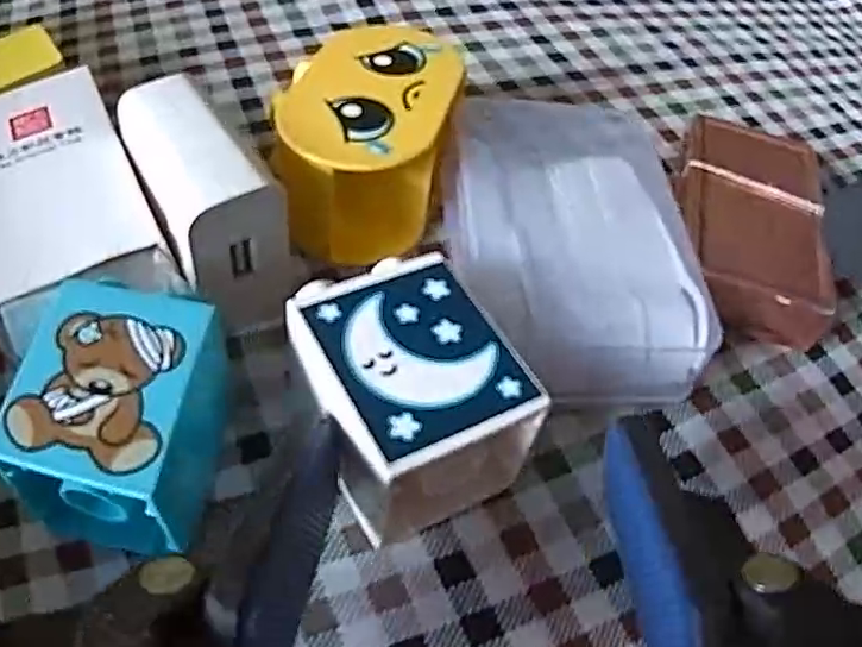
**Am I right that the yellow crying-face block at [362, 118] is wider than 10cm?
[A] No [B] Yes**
[A]

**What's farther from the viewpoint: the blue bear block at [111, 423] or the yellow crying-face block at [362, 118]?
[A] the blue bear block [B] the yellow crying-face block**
[B]

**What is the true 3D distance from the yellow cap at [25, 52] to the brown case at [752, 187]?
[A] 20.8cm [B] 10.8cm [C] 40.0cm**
[A]

